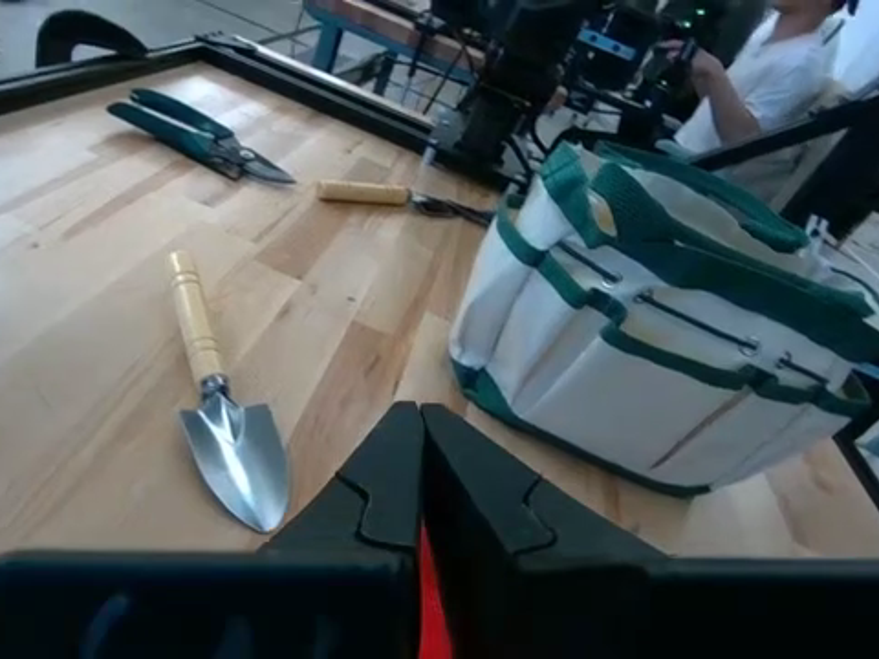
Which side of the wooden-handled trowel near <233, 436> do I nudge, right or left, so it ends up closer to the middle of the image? left
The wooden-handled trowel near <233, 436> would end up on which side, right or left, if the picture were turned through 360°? left
